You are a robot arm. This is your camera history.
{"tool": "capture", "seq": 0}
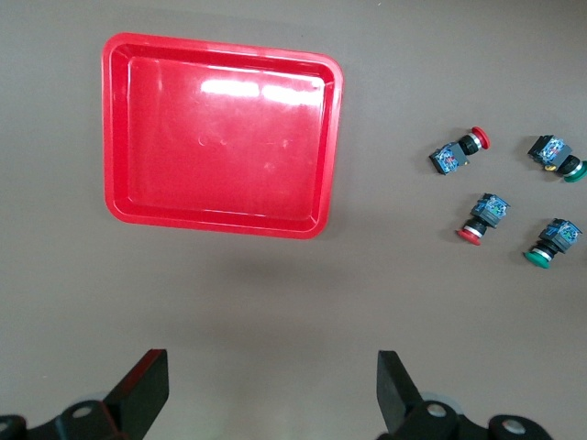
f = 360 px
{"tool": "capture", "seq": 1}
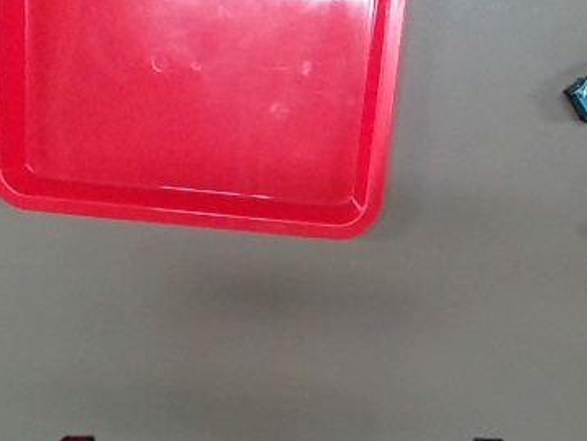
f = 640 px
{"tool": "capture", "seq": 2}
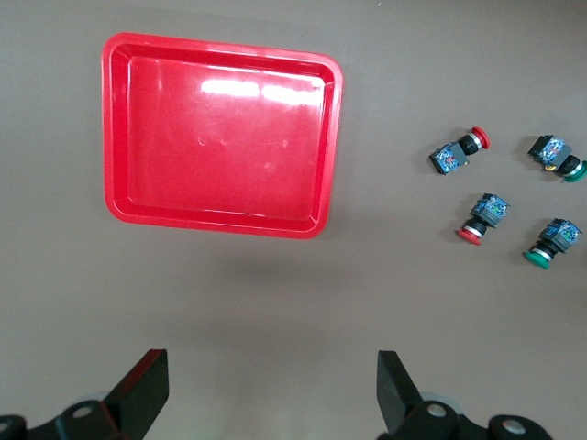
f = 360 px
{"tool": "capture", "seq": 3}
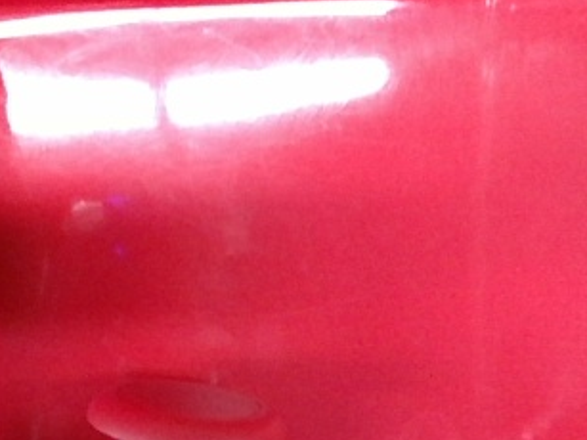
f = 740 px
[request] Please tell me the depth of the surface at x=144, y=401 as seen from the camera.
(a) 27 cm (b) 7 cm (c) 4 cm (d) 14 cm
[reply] d
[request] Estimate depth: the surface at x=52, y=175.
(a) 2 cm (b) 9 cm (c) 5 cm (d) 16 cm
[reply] d
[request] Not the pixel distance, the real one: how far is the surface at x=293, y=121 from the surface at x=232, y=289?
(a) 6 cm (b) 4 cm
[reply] b
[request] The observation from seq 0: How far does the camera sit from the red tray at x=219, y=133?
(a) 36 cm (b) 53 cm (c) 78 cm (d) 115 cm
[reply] b
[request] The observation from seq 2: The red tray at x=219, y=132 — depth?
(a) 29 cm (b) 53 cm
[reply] b
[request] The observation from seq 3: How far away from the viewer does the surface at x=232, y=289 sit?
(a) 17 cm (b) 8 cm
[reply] a
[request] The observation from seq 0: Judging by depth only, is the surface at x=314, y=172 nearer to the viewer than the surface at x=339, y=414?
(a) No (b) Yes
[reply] b
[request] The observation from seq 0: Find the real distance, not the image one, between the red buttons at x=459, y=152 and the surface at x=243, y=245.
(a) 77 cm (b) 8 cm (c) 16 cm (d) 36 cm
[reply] d
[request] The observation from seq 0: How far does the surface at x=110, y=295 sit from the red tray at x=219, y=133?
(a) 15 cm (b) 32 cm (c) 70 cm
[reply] b
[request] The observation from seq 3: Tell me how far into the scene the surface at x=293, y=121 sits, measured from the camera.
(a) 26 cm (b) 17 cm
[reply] b
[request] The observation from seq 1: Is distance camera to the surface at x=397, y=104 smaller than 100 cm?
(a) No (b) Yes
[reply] b
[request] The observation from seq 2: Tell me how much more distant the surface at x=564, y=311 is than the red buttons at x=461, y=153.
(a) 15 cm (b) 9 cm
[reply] b
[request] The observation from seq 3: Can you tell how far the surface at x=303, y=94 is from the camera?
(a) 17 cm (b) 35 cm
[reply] a
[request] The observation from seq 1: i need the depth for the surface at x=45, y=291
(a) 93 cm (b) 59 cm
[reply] b
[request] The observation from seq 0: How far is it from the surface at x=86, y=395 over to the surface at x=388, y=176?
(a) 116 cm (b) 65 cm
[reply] b
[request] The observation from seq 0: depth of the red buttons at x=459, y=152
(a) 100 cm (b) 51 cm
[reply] b
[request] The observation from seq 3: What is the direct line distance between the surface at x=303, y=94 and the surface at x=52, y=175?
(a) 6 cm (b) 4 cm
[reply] a
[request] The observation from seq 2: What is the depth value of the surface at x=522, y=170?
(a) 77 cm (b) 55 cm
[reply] b
